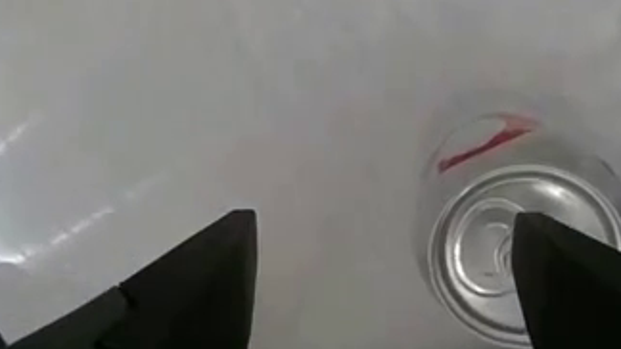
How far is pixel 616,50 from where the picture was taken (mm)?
261 mm
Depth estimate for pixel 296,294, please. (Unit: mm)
325 mm
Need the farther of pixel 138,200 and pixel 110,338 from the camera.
pixel 138,200
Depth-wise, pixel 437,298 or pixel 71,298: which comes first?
pixel 437,298
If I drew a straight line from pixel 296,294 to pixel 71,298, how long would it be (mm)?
131 mm
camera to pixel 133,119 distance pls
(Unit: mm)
322 mm
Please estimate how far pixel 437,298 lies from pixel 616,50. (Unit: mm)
141 mm
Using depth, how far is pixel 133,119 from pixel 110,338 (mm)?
271 mm
